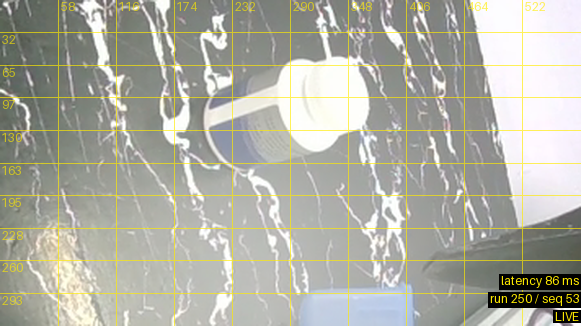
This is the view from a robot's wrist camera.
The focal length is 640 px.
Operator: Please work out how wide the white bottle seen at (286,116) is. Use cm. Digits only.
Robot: 4.8
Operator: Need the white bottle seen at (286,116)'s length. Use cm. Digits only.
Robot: 9.6
